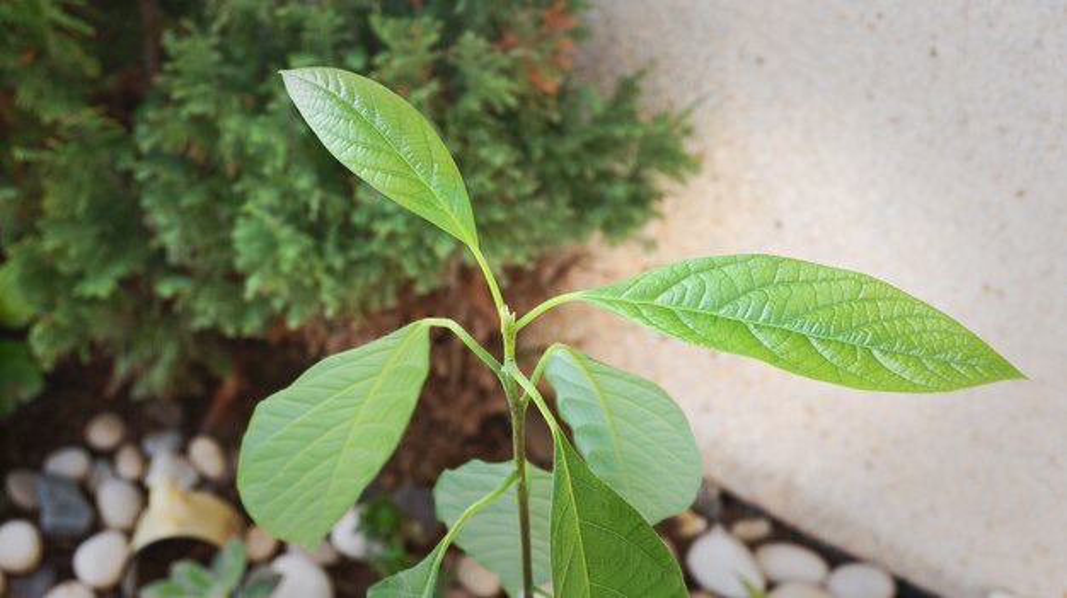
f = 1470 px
**What is the length of the green leaf located at column 808, row 321 at its widest or tallest, whichever is longer, in millimeters? No need to be exact. Digits only.**
129

**the thin green stem located at column 471, row 513, width
(in millimeters) No need to be exact. Digits only.**
3

**Determine the length of the leaf midrib located at column 786, row 329. (in millimeters) No need to be exact. Digits only.**
128

**The small stone located at column 791, row 563 is how far from the camera, in millimeters? No need to be exact. Digits only.**
852

**Estimate how far the leaf midrib located at column 786, row 329 lies from the small stone located at column 791, row 563 in the physical scene. (in millimeters) No need to be exact. Digits only.**
458

**What's the range from the camera to the thin green stem located at column 471, row 513, in millimeters? No need to be exact. Digits only.**
493

**What's the z-distance of the green leaf located at column 808, row 321 from the camera, in millimeters? No need to be exact. Digits only.**
424

